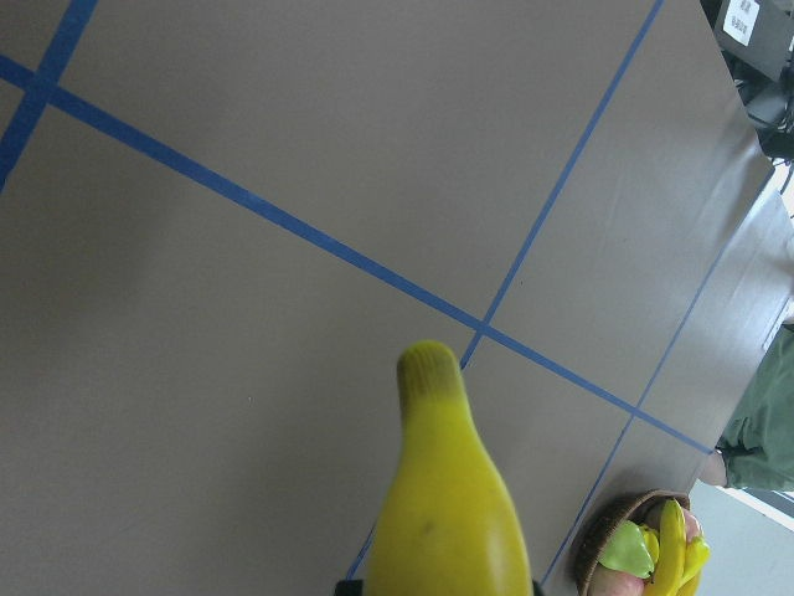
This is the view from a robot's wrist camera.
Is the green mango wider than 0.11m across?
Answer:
nope
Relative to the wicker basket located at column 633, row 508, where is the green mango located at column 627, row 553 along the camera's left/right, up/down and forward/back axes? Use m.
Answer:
left: 0.015 / down: 0.058 / back: 0.016
